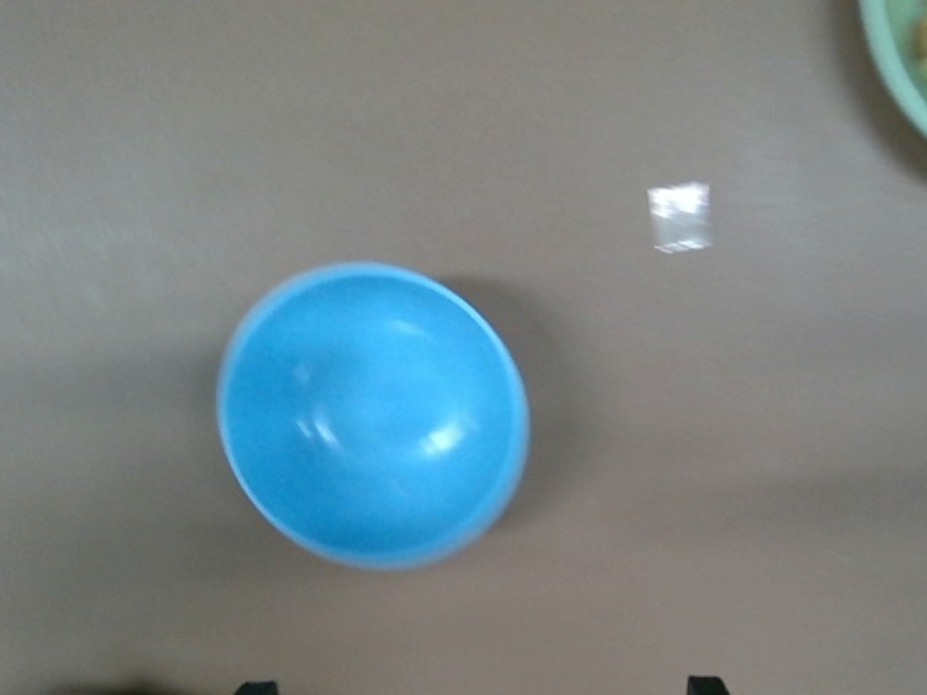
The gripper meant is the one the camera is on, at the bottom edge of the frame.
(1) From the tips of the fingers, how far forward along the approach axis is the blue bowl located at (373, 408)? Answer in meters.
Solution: The gripper's remaining advance to be level with the blue bowl located at (373, 408) is 0.181 meters.
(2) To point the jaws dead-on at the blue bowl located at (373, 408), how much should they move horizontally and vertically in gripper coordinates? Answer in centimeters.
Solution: The in-plane displacement from the gripper axis to the blue bowl located at (373, 408) amounts to 6.8 centimeters left and 5.9 centimeters up.
